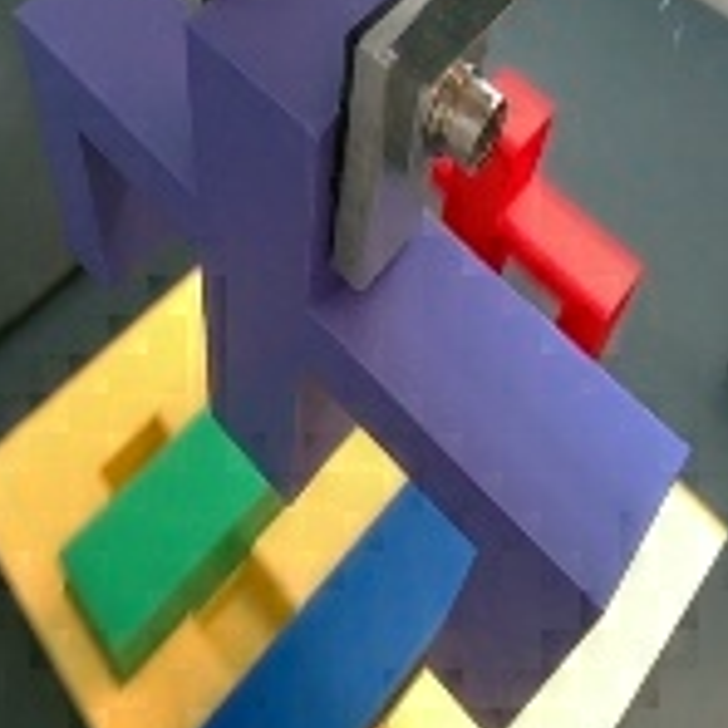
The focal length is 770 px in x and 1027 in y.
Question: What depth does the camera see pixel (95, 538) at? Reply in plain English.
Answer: About 10.9 inches.

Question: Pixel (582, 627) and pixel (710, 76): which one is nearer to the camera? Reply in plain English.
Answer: Pixel (582, 627), I think.

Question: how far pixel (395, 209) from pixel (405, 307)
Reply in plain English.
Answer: Close to 0.8 inches.

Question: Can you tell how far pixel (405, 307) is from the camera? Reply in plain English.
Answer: Depth: 5.9 inches.

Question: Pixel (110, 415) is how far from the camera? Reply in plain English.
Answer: That's 13.0 inches.

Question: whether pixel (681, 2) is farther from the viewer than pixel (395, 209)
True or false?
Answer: True.

